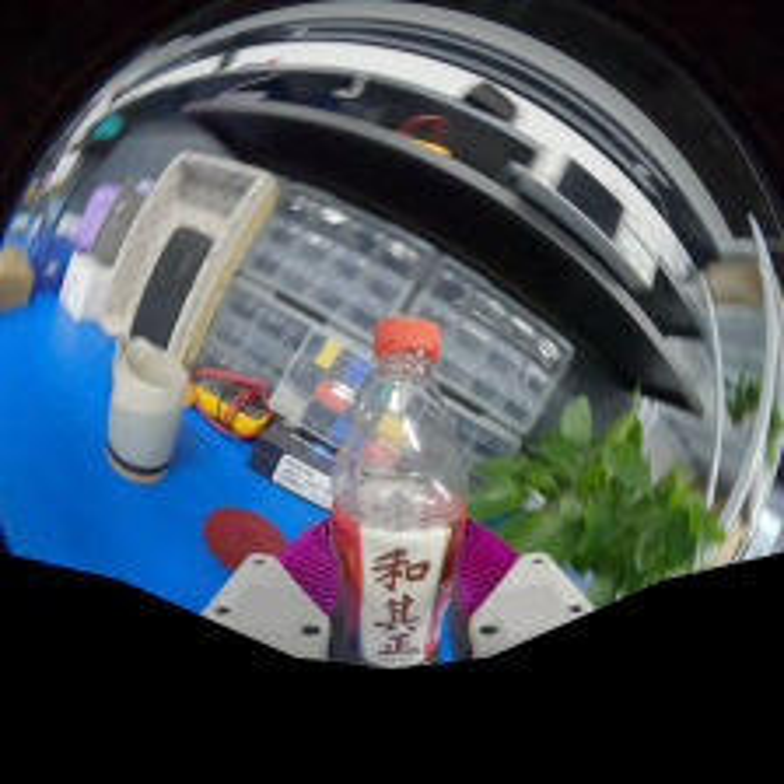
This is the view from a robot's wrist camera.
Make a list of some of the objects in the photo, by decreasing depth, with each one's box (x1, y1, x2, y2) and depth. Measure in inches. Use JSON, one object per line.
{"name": "clear plastic storage box", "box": [410, 256, 574, 434], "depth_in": 18.3}
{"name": "clear plastic storage box", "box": [196, 280, 318, 388], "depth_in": 17.4}
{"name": "clear plastic storage box", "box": [242, 186, 434, 346], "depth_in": 16.8}
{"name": "beige plastic basket", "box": [98, 154, 280, 368], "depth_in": 15.0}
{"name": "yellow multimeter", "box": [186, 378, 273, 438], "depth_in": 14.2}
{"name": "black box", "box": [248, 420, 336, 511], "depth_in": 13.3}
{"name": "red round coaster", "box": [203, 508, 287, 570], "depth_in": 9.0}

